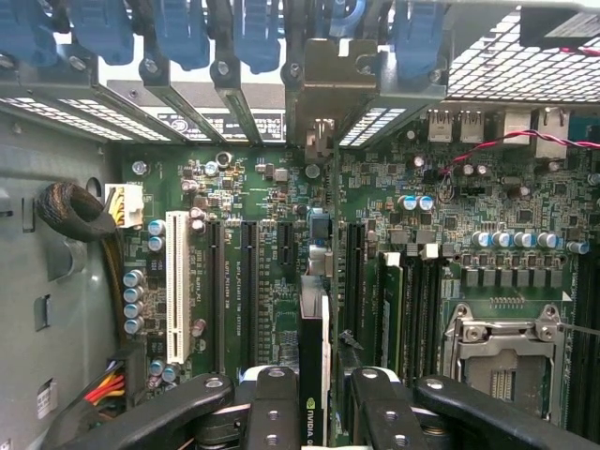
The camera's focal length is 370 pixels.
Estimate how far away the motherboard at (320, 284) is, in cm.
22.2
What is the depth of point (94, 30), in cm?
9.1
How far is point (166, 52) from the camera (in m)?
0.09
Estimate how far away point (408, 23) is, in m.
0.09
